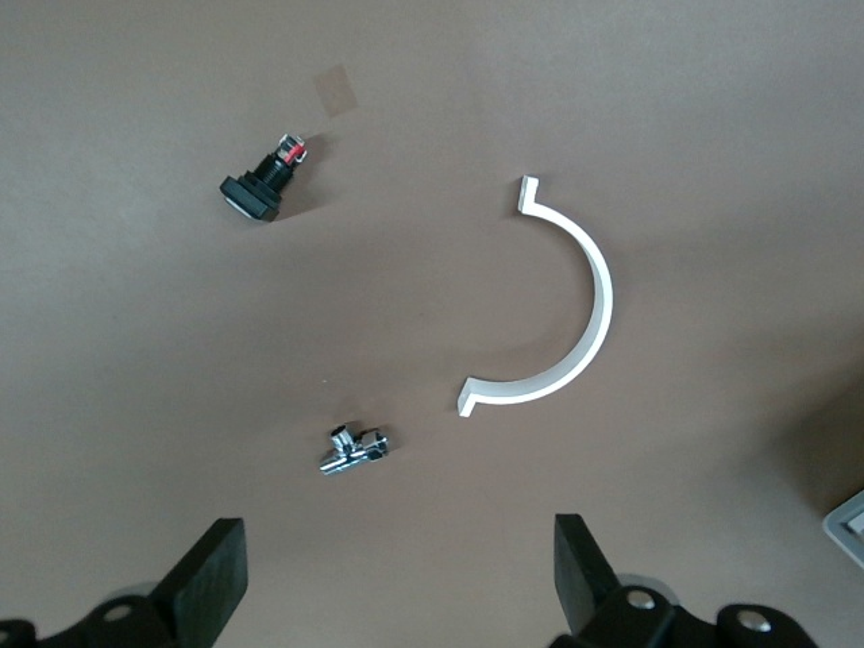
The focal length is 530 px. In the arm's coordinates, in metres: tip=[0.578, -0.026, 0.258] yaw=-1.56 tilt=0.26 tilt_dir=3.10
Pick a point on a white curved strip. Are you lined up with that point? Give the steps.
White curved strip: at (602, 300)
Where the gripper would land: (426, 294)
Offset right in the picture ~ 0.134 m
Offset up in the picture ~ -0.002 m
Picture right, in the arm's axes = (cos(yaw), sin(yaw)) = (cos(-1.56), sin(-1.56)) = (0.011, -1.000)
Picture up, in the arm's axes = (-sin(yaw), cos(yaw)) = (1.000, 0.011)
Move = offset right * picture right + offset up * picture up = 0.134 * (0.011, -1.000) + (-0.002) * (1.000, 0.011) = (-0.001, -0.134) m
Target = tip + move = (0.578, -0.026) + (-0.001, -0.134) = (0.577, -0.160) m
Length of the move = sqrt((-0.001)**2 + (-0.134)**2) = 0.134 m
Lined up (within 0.02 m)? 0.134 >= 0.02, so no
